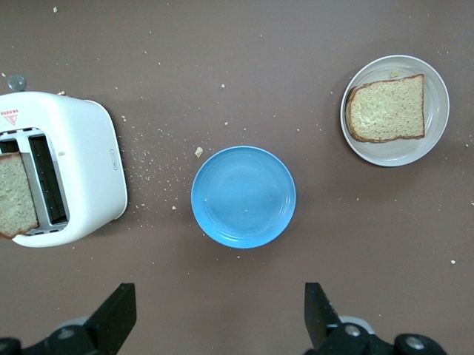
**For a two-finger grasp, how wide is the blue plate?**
19.6 cm.

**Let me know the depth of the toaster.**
39.1 cm.

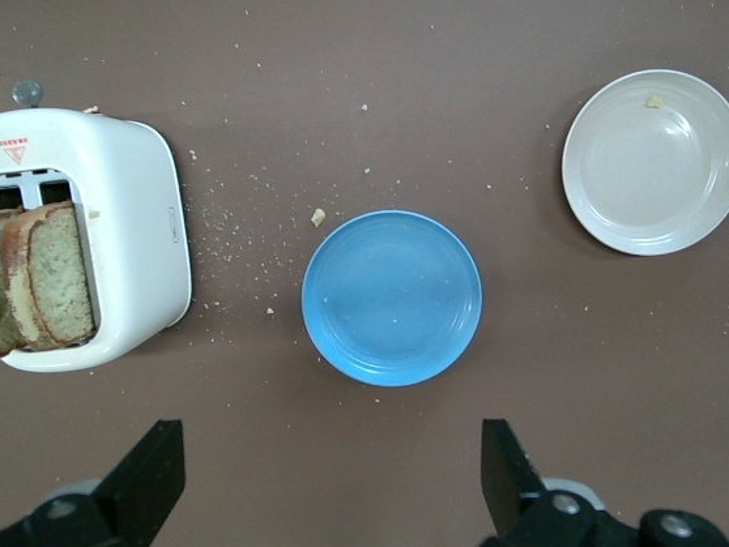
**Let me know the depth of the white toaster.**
40.5 cm.

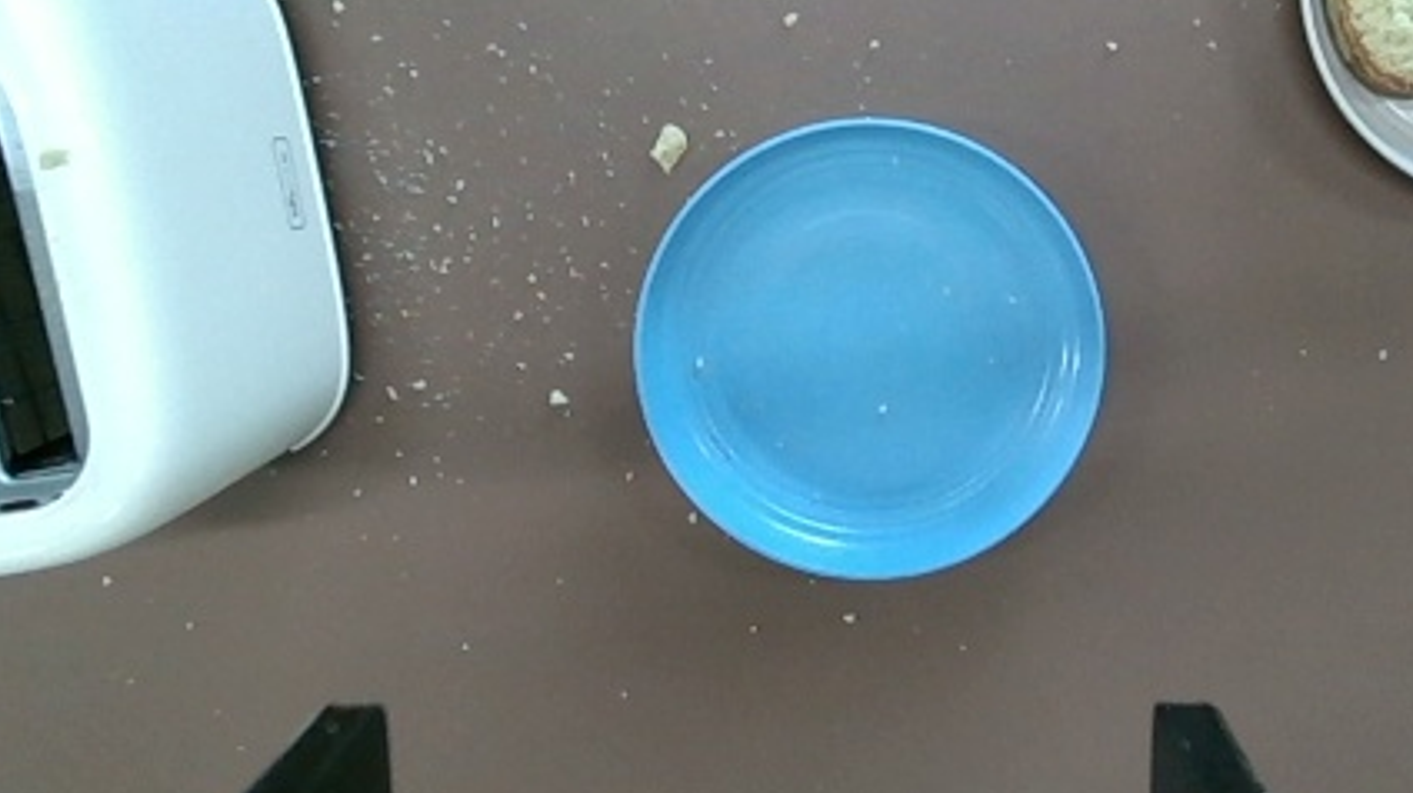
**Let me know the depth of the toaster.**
39.6 cm.

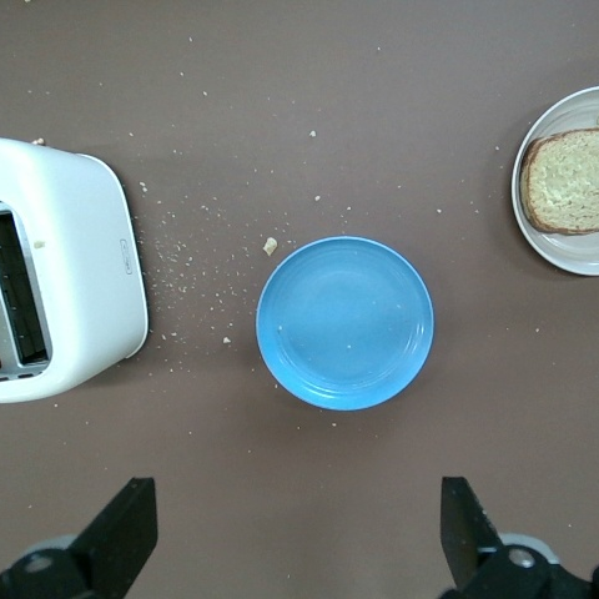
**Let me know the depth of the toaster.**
38.6 cm.

